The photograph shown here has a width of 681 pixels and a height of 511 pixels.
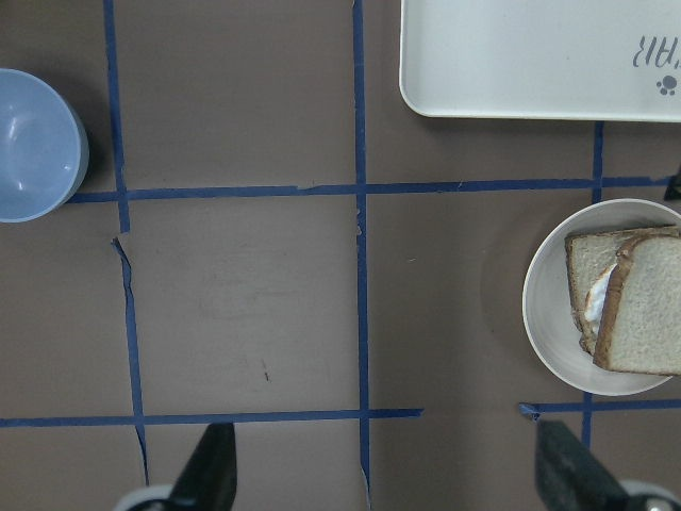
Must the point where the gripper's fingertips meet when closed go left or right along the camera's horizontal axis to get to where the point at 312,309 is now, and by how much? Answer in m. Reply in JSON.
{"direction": "left", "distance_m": 0.046}

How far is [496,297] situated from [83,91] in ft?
1.53

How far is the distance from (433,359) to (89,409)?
372 mm

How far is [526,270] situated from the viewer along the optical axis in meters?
0.52

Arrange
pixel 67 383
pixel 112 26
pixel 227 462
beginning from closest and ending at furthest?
pixel 227 462 → pixel 112 26 → pixel 67 383

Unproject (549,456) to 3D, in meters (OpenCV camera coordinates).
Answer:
(0.057, 0.056, 0.136)

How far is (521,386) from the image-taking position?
531mm

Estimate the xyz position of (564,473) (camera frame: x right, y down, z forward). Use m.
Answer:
(0.057, 0.057, 0.127)

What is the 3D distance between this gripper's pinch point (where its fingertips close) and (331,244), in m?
0.35

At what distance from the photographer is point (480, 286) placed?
515 millimetres

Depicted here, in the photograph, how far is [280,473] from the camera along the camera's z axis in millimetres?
539

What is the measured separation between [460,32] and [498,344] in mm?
319

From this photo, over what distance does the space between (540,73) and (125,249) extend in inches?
17.84

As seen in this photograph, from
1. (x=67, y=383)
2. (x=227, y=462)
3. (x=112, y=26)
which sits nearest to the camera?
(x=227, y=462)

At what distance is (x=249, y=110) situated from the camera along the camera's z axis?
1.601ft

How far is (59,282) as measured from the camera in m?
0.51

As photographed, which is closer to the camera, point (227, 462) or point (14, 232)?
point (227, 462)

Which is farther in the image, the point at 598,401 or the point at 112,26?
the point at 598,401

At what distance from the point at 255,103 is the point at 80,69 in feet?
0.57

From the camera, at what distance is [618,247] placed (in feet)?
1.62

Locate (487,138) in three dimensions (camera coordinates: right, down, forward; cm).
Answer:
(14.3, -11.6, 49.5)

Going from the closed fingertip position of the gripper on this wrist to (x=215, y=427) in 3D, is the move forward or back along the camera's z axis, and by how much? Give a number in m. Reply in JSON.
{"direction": "back", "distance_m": 0.020}

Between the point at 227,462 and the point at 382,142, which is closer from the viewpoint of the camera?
the point at 227,462

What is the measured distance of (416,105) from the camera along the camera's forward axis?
0.49 metres

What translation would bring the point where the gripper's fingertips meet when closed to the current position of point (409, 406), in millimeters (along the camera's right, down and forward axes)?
(57, 105, 370)

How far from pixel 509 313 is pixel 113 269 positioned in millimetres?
415

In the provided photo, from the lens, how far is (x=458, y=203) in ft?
1.65
